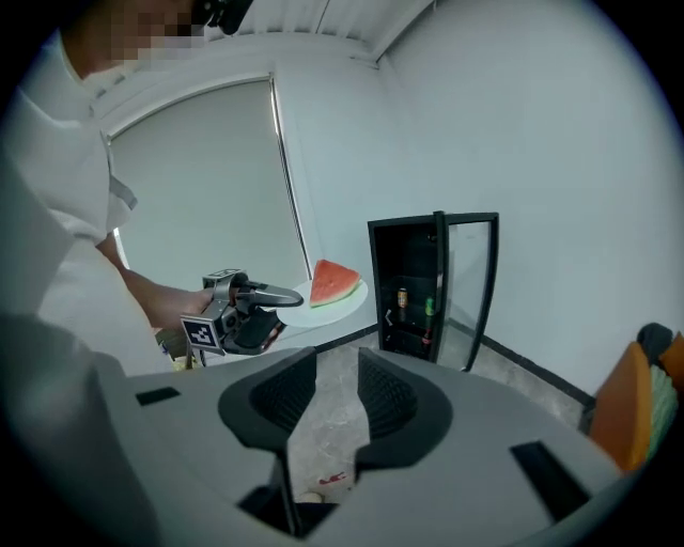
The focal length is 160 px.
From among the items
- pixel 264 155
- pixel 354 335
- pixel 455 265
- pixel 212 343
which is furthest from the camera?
pixel 354 335

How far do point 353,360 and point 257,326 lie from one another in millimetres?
1238

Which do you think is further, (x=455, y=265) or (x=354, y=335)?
(x=354, y=335)

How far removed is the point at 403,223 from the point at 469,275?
16.38 inches

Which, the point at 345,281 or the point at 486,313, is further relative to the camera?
the point at 486,313

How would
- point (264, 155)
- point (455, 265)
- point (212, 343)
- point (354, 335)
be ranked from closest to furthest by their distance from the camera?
point (212, 343) < point (455, 265) < point (264, 155) < point (354, 335)

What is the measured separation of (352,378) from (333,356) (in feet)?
0.949

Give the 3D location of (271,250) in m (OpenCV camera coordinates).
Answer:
(-0.528, -0.162, 1.146)

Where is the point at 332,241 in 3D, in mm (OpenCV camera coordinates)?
(-72, -227, 1193)

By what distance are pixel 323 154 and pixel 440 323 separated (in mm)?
1299

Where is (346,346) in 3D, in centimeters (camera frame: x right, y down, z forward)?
(4.0, 69.4, 142.1)

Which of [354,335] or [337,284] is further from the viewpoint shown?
[354,335]

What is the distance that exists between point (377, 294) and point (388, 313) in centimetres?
16.9

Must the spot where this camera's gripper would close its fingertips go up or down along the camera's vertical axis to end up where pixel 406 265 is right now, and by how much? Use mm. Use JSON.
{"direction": "up", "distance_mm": 96}

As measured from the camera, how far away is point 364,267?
133.1 centimetres

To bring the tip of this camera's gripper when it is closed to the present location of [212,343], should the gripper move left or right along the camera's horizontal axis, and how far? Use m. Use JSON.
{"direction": "left", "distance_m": 0.173}

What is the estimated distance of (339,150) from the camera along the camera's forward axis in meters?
1.048

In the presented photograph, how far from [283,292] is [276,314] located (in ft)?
0.127

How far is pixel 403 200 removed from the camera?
1.303 metres

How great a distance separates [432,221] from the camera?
598 millimetres

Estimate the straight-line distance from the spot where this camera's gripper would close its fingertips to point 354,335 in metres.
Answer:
1.468

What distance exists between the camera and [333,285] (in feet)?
0.808

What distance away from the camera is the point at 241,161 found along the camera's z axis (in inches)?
35.97

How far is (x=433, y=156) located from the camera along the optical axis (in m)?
1.008

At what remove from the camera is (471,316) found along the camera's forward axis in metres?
0.753

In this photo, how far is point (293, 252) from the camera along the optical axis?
47.30 inches

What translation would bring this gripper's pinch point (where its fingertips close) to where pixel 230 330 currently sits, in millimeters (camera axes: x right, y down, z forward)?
(-154, 31, 91)
